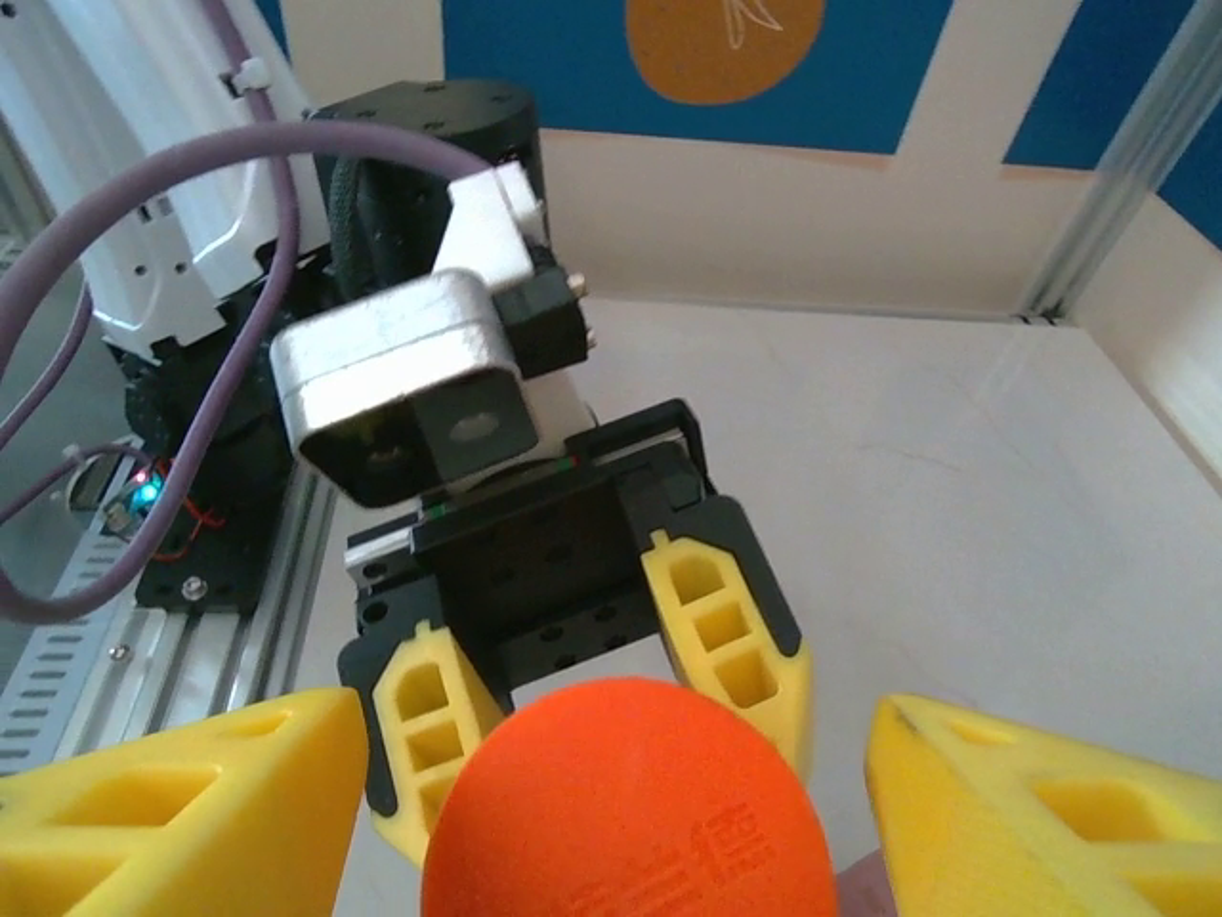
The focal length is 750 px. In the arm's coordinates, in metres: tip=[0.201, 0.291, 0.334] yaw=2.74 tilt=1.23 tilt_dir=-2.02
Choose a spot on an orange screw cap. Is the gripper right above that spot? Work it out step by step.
Orange screw cap: at (631, 803)
Going straight down, the gripper lands at: (617, 726)
Error right in the image ≈ 0.001 m
Error up in the image ≈ -0.010 m
Image right, in the arm's axes = (cos(yaw), sin(yaw)) = (cos(2.74), sin(2.74)) = (-0.920, 0.391)
Image up, in the arm's axes = (-sin(yaw), cos(yaw)) = (-0.391, -0.920)
Move = error right × image right + error up × image up = 0.001 × (-0.920, 0.391) + (-0.010) × (-0.391, -0.920) = (0.003, 0.010) m
New position = tip + move = (0.201, 0.291) + (0.003, 0.010) = (0.204, 0.301) m
Distance to move = √(0.003² + 0.010²) = 0.010 m
Lined up (within 0.02 m)? 0.010 < 0.02, so yes
